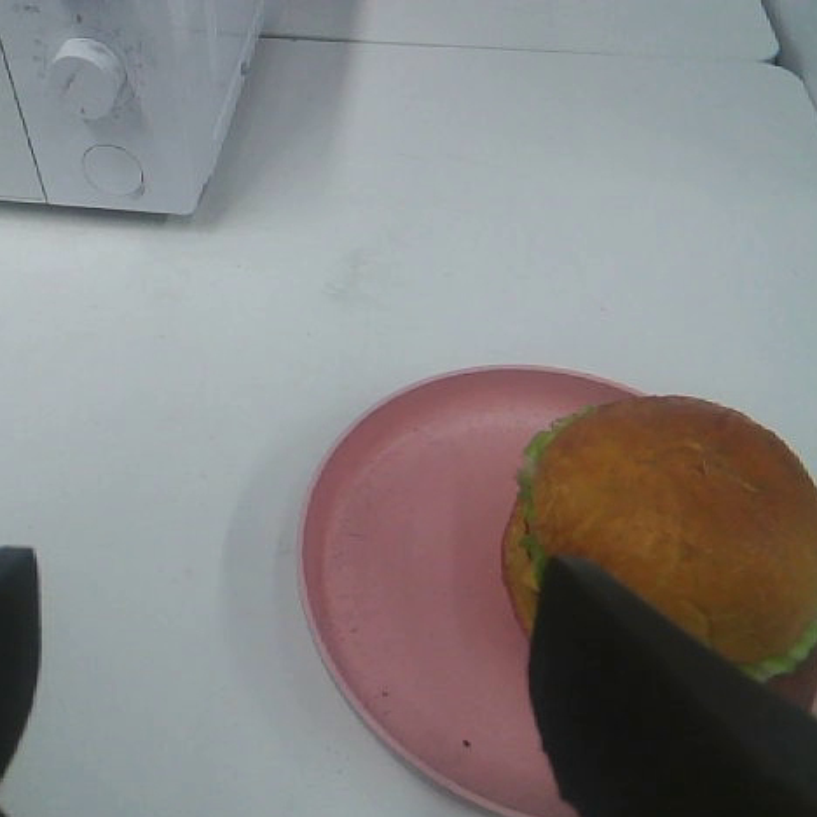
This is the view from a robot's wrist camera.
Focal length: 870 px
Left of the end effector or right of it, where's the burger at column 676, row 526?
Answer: right
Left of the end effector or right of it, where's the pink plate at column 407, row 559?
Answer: right
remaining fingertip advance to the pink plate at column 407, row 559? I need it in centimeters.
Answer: around 23.2 cm
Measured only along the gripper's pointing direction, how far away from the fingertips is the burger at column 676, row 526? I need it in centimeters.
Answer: around 13.3 cm
